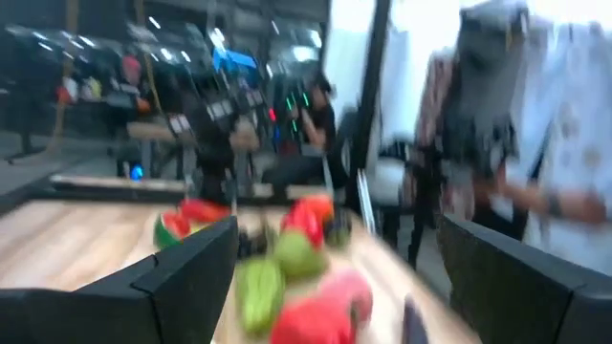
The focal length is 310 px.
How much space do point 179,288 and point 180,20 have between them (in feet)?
16.264

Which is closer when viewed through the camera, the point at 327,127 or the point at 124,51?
the point at 327,127

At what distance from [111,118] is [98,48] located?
908mm

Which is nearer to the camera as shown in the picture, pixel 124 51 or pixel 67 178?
pixel 67 178

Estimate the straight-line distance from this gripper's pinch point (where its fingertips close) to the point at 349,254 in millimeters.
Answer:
505

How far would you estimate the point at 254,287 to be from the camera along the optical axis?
38.0cm

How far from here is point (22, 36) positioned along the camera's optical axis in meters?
3.701

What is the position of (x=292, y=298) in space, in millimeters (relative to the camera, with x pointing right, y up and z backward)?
(-24, -175, -436)

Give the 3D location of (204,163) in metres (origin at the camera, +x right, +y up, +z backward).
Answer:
(-0.247, 0.026, -0.728)

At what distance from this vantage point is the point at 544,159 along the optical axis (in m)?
2.059

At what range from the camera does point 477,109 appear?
2.649 meters

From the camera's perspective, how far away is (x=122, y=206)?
66.2 cm

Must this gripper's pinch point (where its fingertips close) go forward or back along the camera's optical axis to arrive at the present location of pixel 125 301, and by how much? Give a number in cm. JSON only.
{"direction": "back", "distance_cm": 5.8}

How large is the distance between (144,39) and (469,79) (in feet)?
13.108

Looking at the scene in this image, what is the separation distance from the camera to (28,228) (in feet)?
1.711

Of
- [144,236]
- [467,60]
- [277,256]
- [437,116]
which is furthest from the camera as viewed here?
[437,116]

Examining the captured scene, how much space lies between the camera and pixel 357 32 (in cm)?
454.4

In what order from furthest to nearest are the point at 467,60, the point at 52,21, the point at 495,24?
the point at 52,21
the point at 467,60
the point at 495,24

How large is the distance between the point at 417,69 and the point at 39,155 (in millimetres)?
4735

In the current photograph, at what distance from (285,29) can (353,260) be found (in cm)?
457.8

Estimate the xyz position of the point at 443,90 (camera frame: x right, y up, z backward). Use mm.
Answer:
(1337, 845, -3070)

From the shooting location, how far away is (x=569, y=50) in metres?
1.915

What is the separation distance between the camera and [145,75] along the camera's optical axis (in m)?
4.213

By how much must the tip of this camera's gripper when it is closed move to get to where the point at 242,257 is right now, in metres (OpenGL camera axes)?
(-0.122, -0.120, -0.412)

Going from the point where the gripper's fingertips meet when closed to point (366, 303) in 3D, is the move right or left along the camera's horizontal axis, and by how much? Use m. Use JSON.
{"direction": "right", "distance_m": 0.060}

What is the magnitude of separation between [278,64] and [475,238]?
4862 mm

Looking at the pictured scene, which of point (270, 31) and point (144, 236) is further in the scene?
point (270, 31)
